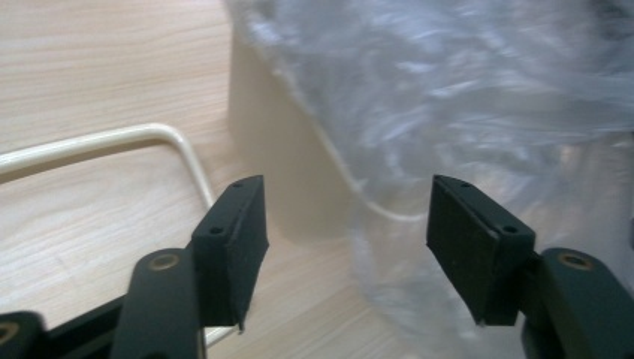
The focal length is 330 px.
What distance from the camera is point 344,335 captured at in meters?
0.25

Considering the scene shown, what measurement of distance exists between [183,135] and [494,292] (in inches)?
9.41

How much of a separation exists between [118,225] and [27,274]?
55 millimetres

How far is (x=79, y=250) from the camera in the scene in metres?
0.21

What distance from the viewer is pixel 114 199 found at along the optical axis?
225 millimetres

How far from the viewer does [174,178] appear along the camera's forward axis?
0.798 ft

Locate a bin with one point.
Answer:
[289,163]

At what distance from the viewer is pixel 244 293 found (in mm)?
79

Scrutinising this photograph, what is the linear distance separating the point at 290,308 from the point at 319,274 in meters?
0.03

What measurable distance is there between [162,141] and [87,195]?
0.06m

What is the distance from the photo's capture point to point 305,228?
0.869ft

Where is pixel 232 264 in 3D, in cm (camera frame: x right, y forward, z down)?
(-1.9, 7.2, 1.9)

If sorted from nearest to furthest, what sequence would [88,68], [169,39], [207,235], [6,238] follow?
[207,235] → [6,238] → [88,68] → [169,39]

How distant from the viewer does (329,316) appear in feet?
0.82

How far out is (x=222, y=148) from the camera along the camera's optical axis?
264 millimetres

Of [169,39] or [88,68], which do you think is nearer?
[88,68]

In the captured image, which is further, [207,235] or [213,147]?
[213,147]

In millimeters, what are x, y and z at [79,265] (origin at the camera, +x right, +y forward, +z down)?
(-152, 207, 55)
